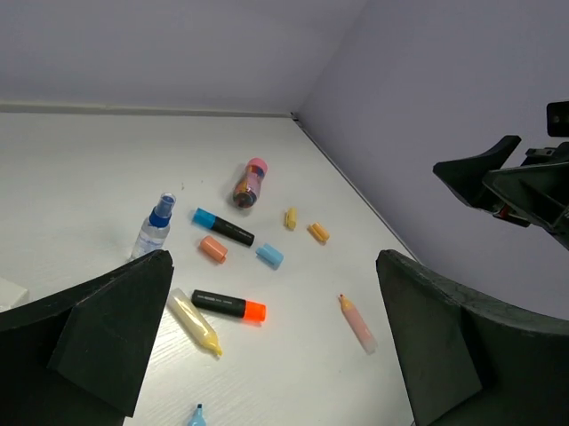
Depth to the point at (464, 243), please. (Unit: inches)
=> I'd say 31.4in.
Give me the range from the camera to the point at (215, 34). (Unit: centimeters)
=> Roughly 67.8cm from the viewpoint.
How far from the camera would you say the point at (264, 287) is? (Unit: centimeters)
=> Estimated at 54.3cm.
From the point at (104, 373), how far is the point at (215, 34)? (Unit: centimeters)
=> Around 71.4cm, point to point.
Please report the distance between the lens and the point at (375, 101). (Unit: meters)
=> Depth: 0.880m.
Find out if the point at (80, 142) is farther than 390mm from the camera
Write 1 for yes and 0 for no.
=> 1
